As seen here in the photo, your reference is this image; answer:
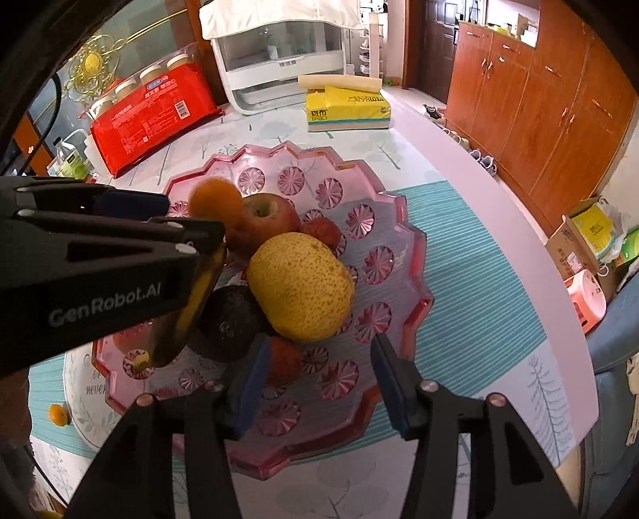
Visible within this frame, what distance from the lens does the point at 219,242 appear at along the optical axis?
0.422 feet

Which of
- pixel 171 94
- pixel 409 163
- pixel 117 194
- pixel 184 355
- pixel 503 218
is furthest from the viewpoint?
pixel 171 94

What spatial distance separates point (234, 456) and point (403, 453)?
12.5 centimetres

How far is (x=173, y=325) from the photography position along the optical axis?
12.0 centimetres

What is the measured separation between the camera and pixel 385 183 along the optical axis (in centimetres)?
27.7

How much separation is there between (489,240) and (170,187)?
354mm

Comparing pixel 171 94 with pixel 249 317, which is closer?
pixel 249 317

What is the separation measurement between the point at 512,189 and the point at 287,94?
168.6 cm

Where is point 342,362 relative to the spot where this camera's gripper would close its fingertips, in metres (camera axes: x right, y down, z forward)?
(0.013, 0.018, 0.017)

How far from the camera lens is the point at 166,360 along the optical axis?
4.75 inches

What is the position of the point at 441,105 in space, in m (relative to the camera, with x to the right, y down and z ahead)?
(1.361, -1.897, 1.993)

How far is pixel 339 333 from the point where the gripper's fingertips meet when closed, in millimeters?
38

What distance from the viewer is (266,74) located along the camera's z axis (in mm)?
334

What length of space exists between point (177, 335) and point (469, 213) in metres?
0.31

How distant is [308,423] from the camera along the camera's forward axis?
0.376 feet

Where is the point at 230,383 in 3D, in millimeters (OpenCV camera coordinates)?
(-32, 39, 77)

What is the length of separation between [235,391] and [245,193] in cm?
21.2

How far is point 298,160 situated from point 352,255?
0.359 ft

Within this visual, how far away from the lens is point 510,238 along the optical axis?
0.23m

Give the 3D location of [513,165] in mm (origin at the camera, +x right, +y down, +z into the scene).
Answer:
(1331, -758, 1160)

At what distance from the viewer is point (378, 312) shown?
15.2 centimetres

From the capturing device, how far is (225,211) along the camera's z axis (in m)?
0.16

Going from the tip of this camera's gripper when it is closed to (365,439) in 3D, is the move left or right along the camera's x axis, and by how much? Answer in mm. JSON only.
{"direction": "right", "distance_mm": 33}

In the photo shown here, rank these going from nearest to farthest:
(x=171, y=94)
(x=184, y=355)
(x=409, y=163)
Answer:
(x=184, y=355) → (x=409, y=163) → (x=171, y=94)

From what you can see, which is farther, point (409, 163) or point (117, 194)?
point (409, 163)

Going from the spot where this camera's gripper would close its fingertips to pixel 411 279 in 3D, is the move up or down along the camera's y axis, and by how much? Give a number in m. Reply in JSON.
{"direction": "up", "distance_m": 0.034}

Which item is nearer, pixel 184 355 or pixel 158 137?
pixel 184 355
